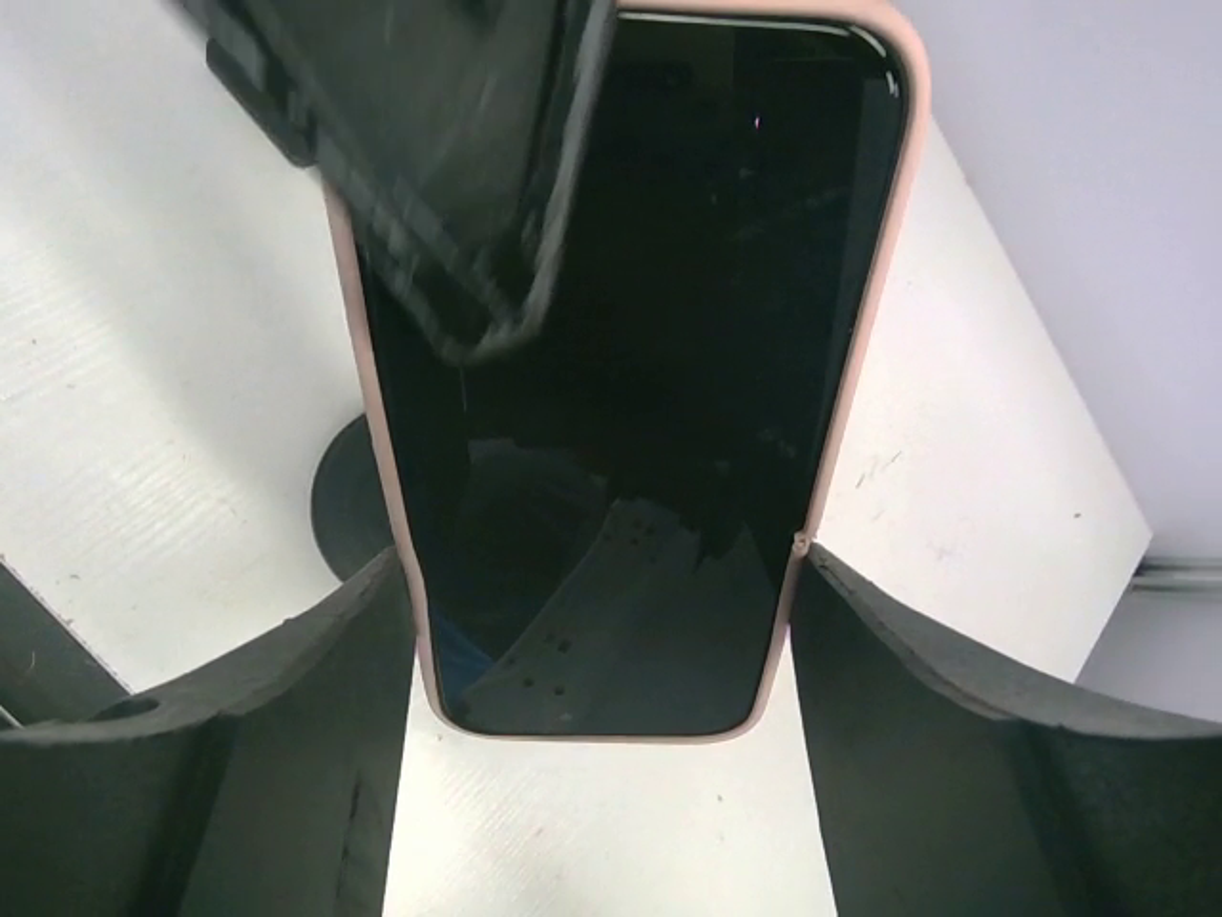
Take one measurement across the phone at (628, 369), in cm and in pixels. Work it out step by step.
Actual size ≈ 7.3 cm
Opposite edges: (359, 369), (856, 369)
Apparent size = 856 − 359 = 497 px
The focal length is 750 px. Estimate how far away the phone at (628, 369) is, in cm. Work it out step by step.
Distance from the camera = focal length × actual size / apparent size = 750 × 7.3 / 497 = 11.0 cm
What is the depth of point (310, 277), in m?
0.375
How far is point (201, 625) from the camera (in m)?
0.337
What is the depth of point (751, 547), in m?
0.131
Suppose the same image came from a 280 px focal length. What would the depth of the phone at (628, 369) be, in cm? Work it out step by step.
Distance from the camera = focal length × actual size / apparent size = 280 × 7.3 / 497 = 4.1 cm
